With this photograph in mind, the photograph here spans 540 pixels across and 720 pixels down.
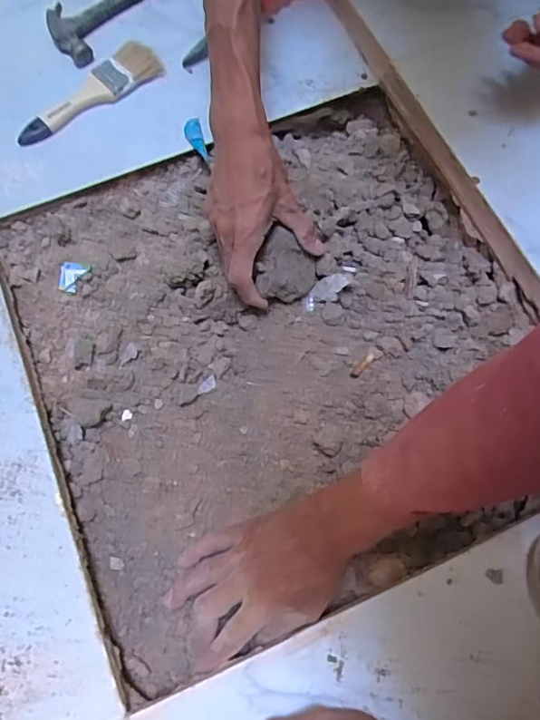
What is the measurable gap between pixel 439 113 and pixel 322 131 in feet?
0.519

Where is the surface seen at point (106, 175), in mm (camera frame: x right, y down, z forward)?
(-189, -214, 611)

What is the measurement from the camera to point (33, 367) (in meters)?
0.547

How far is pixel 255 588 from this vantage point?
1.428ft

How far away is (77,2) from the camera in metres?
0.691

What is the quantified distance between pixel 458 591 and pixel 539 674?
84 mm

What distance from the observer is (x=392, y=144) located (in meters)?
0.645

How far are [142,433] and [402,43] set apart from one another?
1.730 feet

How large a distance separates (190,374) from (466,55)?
0.474 meters

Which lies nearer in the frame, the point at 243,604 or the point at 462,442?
the point at 462,442

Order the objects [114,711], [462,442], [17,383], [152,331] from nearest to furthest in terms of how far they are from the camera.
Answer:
[462,442] → [114,711] → [17,383] → [152,331]

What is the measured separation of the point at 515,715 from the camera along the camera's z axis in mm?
415

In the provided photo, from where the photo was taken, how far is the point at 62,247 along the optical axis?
1.980 feet

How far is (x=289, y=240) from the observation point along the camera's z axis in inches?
21.56

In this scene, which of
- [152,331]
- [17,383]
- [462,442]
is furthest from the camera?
[152,331]

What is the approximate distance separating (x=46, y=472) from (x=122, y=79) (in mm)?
465

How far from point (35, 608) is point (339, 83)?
25.55 inches

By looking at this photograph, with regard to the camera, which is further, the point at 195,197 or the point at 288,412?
the point at 195,197

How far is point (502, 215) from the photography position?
1.769ft

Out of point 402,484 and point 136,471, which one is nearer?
point 402,484

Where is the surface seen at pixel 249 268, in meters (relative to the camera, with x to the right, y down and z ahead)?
(-0.020, -0.091, 0.524)

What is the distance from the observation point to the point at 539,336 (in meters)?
0.323

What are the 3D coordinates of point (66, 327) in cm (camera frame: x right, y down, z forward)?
(-22.2, -3.5, 57.5)
